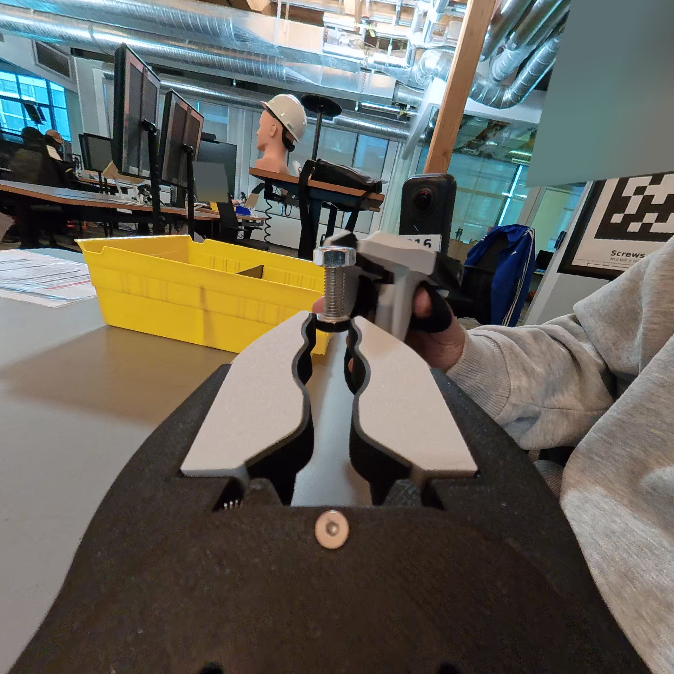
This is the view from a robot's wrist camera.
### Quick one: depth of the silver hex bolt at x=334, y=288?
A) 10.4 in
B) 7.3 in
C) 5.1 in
C

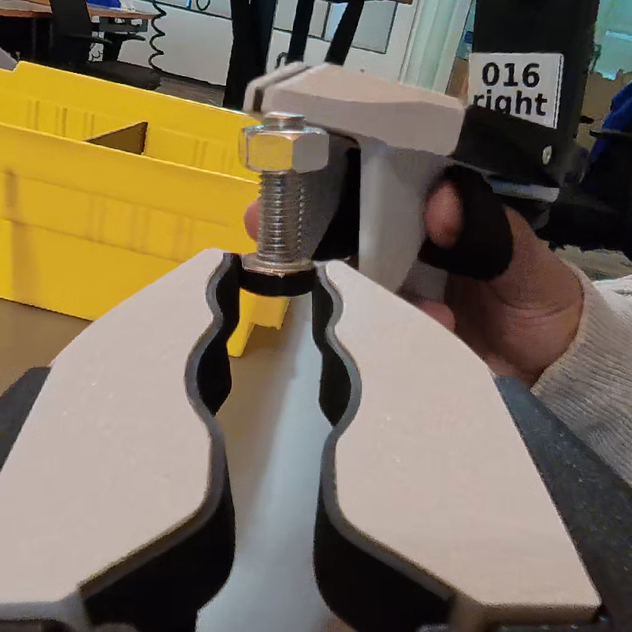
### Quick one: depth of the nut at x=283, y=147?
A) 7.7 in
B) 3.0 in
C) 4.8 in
C

